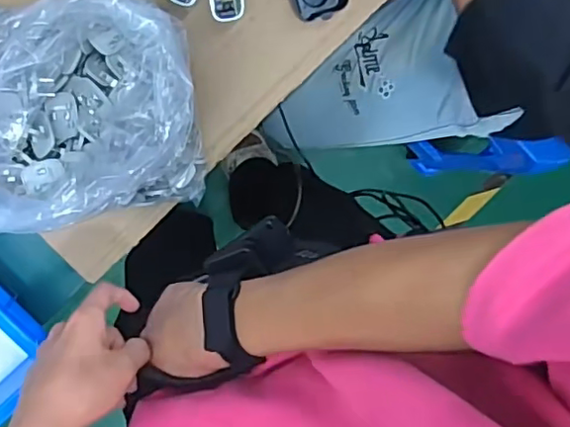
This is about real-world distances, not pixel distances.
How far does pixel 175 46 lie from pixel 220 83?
13.1 centimetres

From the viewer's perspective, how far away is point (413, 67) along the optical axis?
32.47 inches

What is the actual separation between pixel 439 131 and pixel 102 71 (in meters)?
0.520

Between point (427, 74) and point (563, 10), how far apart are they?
329mm

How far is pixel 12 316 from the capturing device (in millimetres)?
537

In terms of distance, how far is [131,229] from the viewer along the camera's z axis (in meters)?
0.598

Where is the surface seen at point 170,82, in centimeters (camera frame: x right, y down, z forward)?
(-9.3, -10.7, 47.1)

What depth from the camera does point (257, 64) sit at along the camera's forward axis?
60.0cm

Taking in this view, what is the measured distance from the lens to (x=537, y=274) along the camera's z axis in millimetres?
275

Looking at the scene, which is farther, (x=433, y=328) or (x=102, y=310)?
(x=102, y=310)

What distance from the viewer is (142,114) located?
488 mm

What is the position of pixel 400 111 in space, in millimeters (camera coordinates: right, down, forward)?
(156, -144, 845)

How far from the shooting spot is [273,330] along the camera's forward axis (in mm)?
382

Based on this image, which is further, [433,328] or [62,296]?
[62,296]

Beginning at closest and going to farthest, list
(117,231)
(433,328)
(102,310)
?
(433,328), (102,310), (117,231)

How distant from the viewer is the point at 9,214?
46.6 cm

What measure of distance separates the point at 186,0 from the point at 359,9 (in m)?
0.180

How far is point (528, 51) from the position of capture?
512 mm

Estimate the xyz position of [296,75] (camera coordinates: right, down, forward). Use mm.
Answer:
(10, -142, 609)

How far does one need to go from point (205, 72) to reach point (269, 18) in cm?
8.5

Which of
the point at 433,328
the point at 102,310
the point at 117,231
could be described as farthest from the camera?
the point at 117,231

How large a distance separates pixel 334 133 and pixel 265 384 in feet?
1.578
